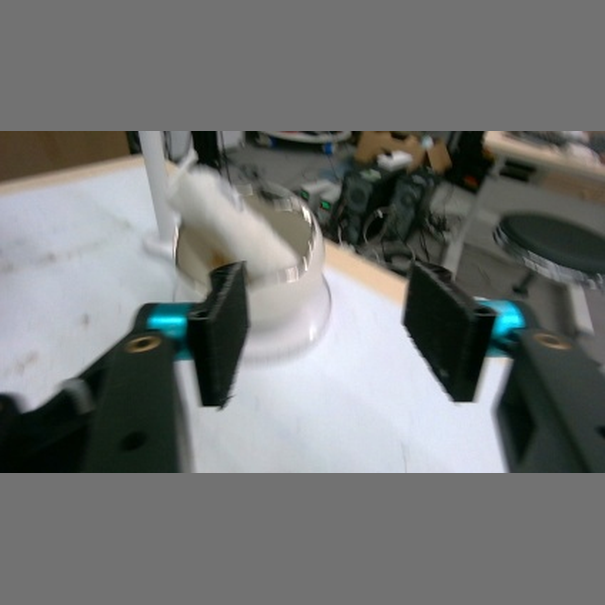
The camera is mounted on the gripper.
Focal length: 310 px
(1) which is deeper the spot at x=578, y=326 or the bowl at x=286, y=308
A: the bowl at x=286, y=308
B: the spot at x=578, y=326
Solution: B
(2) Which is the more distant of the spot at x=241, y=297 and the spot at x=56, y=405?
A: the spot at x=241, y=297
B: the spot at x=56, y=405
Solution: A
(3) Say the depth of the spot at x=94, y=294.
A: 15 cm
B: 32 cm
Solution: B
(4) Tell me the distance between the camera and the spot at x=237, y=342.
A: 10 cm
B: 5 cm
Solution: A
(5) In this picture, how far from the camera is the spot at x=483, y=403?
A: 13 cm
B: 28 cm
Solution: B
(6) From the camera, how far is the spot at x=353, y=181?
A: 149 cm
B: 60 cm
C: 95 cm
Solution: A
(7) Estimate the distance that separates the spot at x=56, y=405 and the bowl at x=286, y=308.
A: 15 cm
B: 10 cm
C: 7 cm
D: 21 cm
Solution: D
